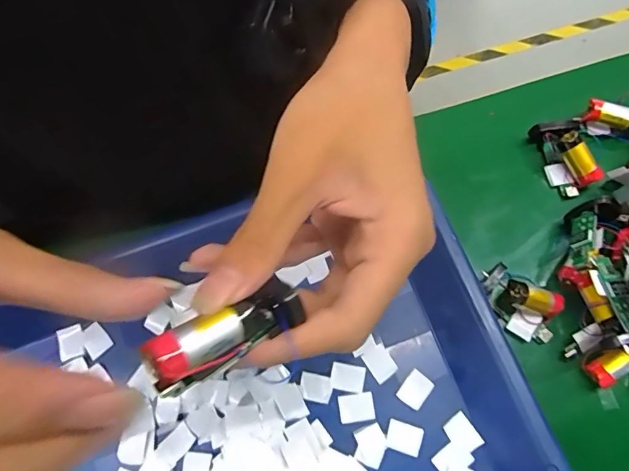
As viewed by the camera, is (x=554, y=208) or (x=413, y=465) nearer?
(x=413, y=465)

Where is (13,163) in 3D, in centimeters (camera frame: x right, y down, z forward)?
(-15.3, -3.7, 24.8)

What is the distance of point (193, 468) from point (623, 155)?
0.35m

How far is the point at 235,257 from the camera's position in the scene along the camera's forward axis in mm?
167

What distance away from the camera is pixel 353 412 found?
27.8cm

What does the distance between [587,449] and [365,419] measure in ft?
0.44

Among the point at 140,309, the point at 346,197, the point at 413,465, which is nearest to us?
the point at 140,309

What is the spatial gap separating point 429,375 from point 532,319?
0.236 feet

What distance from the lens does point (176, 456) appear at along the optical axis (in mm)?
279

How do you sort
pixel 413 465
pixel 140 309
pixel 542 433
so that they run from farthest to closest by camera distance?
pixel 413 465
pixel 542 433
pixel 140 309

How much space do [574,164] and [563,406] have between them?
15.5 cm

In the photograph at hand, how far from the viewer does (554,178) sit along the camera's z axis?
1.042 feet

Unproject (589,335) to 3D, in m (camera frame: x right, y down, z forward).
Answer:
(0.159, 0.058, 0.266)

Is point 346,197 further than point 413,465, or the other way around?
point 413,465

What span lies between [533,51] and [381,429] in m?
1.38

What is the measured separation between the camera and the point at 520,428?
0.816ft

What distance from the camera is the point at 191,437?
0.28m

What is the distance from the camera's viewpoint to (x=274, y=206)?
0.17m

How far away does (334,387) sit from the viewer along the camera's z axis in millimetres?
284

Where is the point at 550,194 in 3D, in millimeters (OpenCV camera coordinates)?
(163, -28, 318)

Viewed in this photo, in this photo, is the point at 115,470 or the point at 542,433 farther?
the point at 115,470

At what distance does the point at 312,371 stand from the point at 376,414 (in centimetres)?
4.5

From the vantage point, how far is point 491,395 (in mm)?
261
